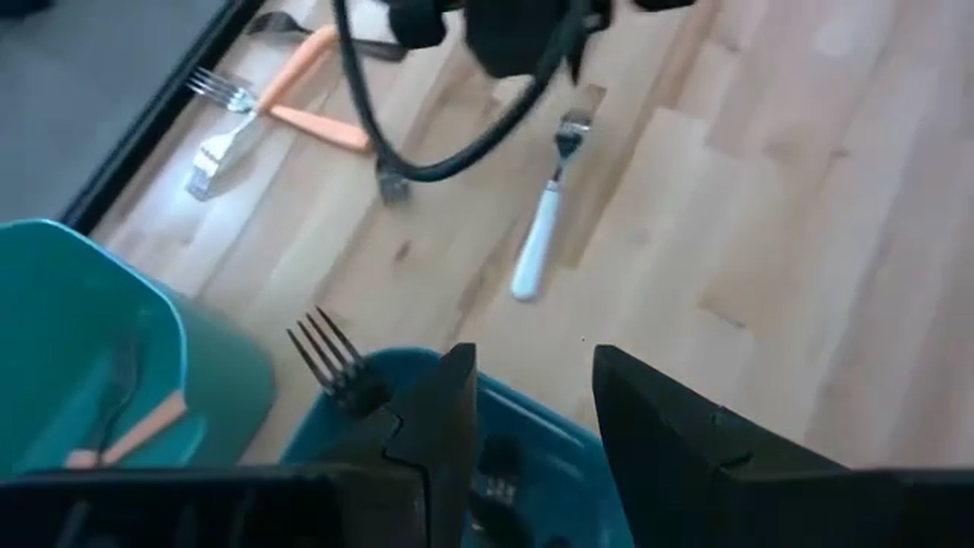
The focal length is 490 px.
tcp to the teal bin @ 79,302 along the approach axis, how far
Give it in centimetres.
23.6 centimetres

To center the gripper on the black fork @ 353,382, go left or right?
left

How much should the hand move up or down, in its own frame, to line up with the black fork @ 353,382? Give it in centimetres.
7.5 centimetres down

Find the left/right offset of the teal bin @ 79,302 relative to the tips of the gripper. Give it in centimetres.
31.6 centimetres to the left

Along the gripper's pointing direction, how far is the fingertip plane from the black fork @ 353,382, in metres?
0.113 metres

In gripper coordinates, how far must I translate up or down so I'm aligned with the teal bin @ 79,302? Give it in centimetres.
8.4 centimetres down

